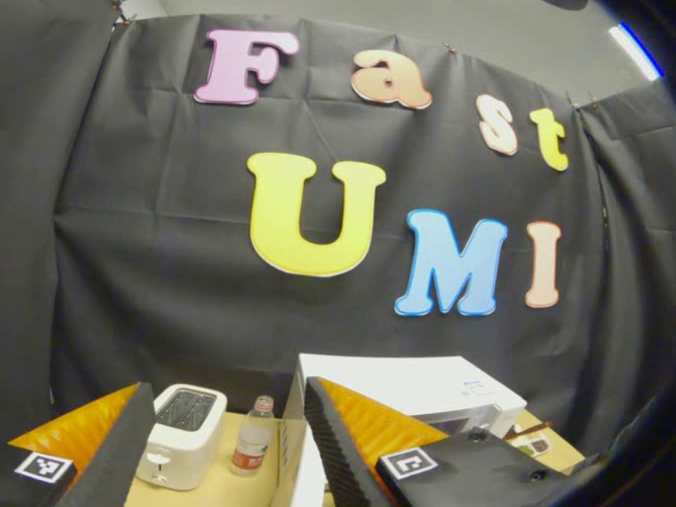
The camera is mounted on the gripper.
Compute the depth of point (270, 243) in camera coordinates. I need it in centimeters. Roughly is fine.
74 cm or so.
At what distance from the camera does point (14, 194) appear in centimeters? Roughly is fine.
About 40 cm.
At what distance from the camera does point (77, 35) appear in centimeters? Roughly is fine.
Point (77, 35) sits about 46 cm away.
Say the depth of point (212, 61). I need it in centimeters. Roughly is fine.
Approximately 73 cm.
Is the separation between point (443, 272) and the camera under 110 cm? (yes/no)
yes
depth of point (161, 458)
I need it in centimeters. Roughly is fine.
Roughly 35 cm from the viewpoint.
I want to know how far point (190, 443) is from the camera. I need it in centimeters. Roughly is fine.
Roughly 38 cm from the viewpoint.
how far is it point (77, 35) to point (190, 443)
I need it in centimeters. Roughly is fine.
Close to 116 cm.
